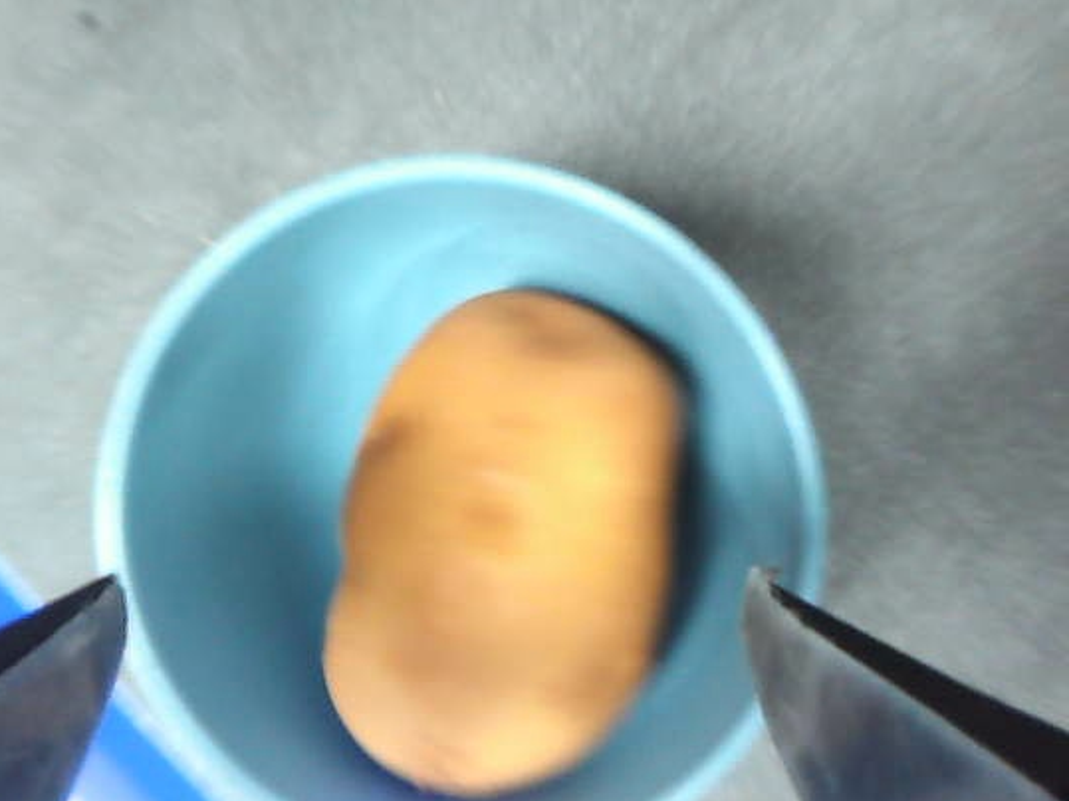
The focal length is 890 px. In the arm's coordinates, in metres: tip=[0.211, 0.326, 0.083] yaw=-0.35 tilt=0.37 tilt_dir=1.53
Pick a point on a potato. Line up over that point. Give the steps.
Potato: pixel (504, 536)
Where the gripper would land: (484, 533)
Error right in the picture ≈ 0.008 m
Error up in the picture ≈ 0.007 m
Picture right, in the arm's axes = (cos(yaw), sin(yaw)) = (cos(-0.35), sin(-0.35)) = (0.939, -0.343)
Picture up, in the arm's axes = (-sin(yaw), cos(yaw)) = (0.343, 0.939)
Move = error right × picture right + error up × picture up = 0.008 × (0.939, -0.343) + 0.007 × (0.343, 0.939) = (0.010, 0.004) m
Goal = tip + move = (0.211, 0.326) + (0.010, 0.004) = (0.221, 0.330) m
Distance to move = √(0.010² + 0.004²) = 0.011 m
Lined up before the move (within 0.02 m)? 0.011 < 0.02, so yes
